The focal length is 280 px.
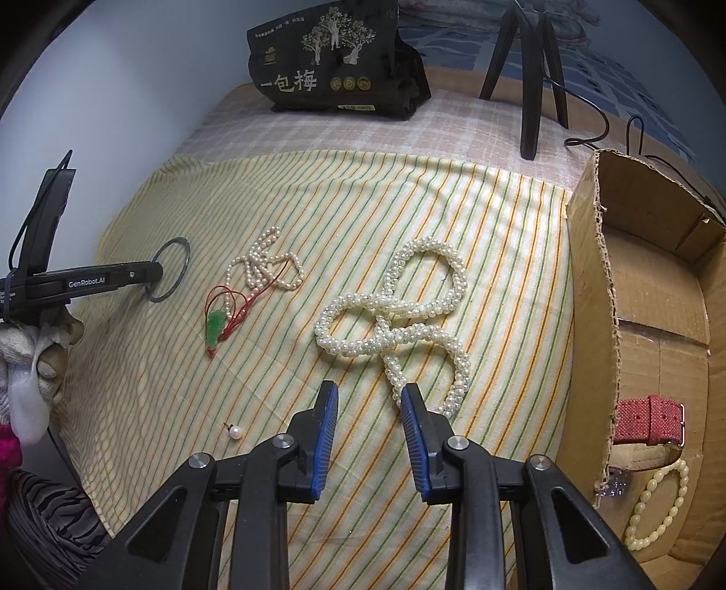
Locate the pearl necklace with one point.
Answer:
[395,313]

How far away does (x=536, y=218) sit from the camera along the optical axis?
0.533 feet

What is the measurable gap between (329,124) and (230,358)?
0.27m

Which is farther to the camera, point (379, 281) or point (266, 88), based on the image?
point (266, 88)

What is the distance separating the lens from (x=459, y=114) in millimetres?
232

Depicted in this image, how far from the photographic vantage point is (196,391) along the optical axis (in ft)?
0.56

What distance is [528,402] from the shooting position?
0.12 meters

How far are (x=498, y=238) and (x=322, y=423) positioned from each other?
153 millimetres

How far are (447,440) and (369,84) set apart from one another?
0.30 metres

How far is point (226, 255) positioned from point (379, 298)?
0.14 m

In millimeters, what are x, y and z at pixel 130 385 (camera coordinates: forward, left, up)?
(190, 223, -66)

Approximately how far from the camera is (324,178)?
0.22 metres

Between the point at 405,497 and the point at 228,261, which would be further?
the point at 228,261

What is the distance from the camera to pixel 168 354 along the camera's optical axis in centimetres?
18.9

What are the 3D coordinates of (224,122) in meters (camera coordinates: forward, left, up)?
(0.351, 0.242, 0.333)

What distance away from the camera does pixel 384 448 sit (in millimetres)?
133

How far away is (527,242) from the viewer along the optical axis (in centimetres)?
15.8

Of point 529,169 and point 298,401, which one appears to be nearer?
point 298,401
